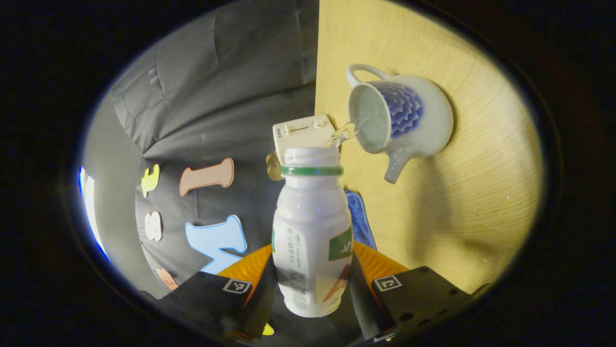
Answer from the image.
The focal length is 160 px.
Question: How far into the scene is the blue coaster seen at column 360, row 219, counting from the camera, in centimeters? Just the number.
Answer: 33.7

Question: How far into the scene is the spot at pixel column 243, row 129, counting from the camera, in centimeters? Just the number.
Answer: 59.7

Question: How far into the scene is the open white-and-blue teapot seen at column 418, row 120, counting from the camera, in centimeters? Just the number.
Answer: 8.5

